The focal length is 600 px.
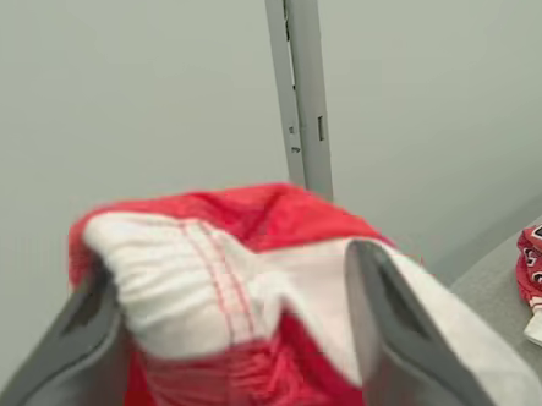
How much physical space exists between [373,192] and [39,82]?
0.559 meters

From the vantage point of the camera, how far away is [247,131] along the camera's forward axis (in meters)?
0.758

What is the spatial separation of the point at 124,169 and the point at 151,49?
132 mm

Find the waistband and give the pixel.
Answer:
[190,292]

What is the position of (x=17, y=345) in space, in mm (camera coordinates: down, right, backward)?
(150, -266, -607)

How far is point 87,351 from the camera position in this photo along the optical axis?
81mm

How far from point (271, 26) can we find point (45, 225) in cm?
36.4

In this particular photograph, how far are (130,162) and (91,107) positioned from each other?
0.253 feet

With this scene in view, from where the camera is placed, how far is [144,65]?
0.636m

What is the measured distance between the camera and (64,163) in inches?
23.62

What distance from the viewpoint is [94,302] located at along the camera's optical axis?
0.302 feet

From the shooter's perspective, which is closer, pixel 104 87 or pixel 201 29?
pixel 104 87

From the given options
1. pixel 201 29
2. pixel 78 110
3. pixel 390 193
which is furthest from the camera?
pixel 390 193

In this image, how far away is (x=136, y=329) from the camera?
0.313 ft

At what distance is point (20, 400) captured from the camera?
72 millimetres

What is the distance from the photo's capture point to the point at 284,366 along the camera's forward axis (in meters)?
0.102

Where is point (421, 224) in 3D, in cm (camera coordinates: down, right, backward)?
(3.7, 26.4, -107.2)
